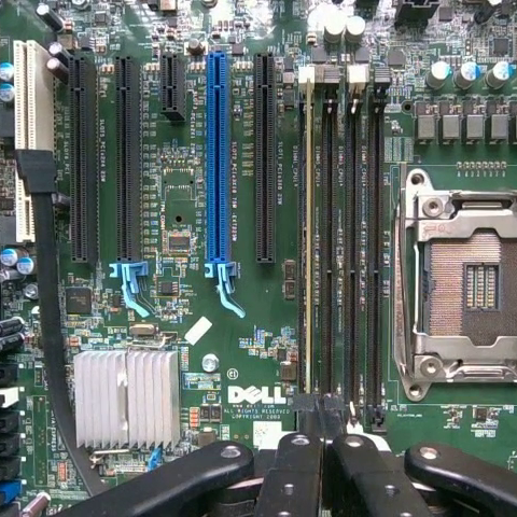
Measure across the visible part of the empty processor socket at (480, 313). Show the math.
Physical span: about 8.3 cm
Edge pixels: (480, 382), (482, 191)
Span in pixels = sqrt((482 - 480)^2 + (382 - 191)^2) = 191 px
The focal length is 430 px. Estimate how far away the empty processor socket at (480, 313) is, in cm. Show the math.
Depth = focal length * physical span / span in pixels = 430 * 8.3 / 191 = 18.7 cm
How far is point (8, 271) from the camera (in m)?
0.184
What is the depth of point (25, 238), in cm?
17.9
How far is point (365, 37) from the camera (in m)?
0.186
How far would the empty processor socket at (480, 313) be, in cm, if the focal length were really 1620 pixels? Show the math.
Depth = focal length * physical span / span in pixels = 1620 * 8.3 / 191 = 70.4 cm
